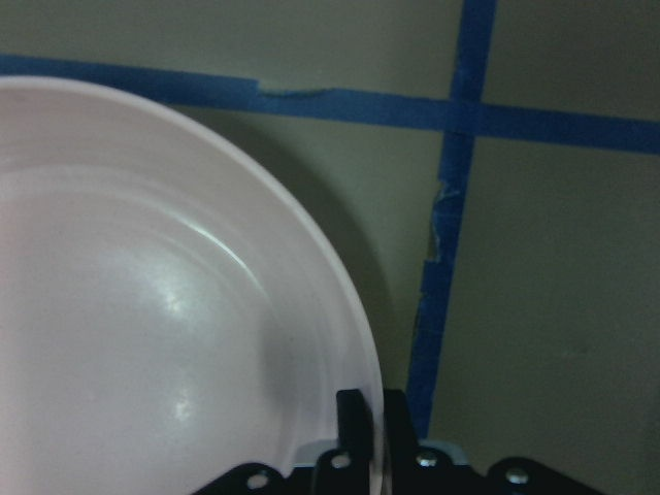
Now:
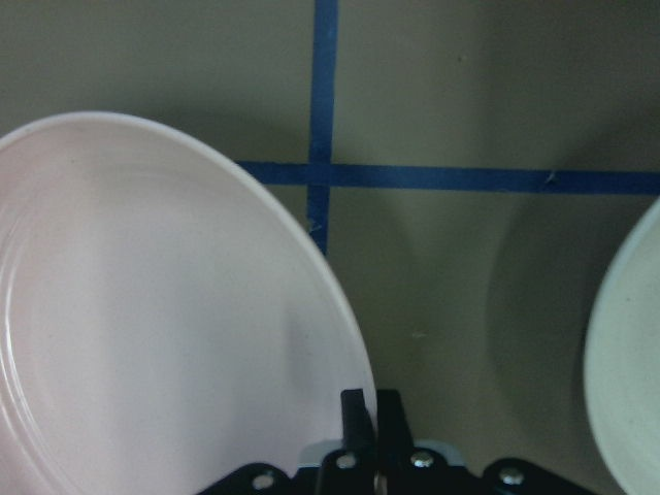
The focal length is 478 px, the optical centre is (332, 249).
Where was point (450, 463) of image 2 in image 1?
on the gripper
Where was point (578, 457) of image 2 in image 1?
out of view
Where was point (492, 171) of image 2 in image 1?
out of view
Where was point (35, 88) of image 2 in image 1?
out of view
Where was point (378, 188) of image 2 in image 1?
[544, 143]
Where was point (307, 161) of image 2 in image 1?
[448, 97]
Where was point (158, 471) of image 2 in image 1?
out of view
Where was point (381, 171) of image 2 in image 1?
[550, 119]
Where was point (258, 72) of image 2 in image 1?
out of view
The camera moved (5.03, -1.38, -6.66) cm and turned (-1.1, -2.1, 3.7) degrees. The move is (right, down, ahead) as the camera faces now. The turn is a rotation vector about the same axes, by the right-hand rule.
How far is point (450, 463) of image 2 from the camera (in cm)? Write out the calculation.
Same point in image 1: it moves with the camera, so can't triangulate
Depth ≈ 11.5 cm
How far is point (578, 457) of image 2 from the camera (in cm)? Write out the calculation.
Same point in image 1: out of view, so can't triangulate
Depth ≈ 24.2 cm
